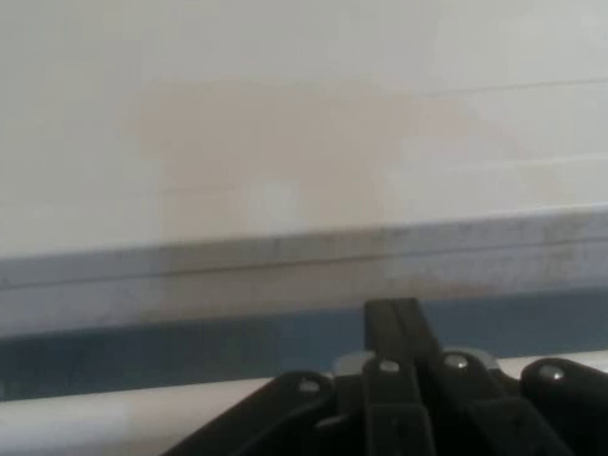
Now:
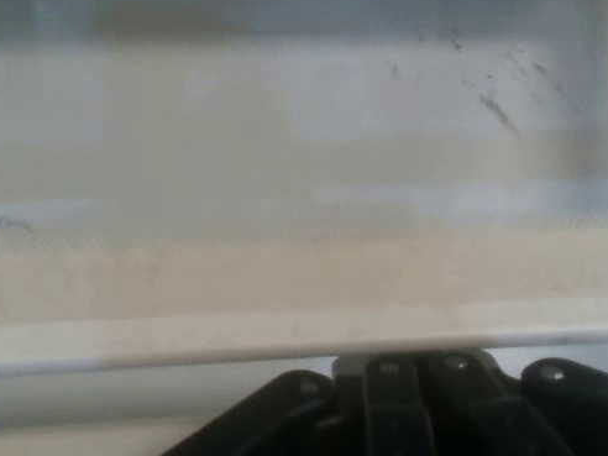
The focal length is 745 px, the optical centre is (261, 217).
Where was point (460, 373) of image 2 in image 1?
on the gripper
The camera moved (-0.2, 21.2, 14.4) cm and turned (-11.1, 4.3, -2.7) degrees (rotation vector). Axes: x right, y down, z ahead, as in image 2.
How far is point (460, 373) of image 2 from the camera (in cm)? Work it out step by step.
Match in image 1: it moves with the camera, so can't triangulate
Depth: about 13.5 cm
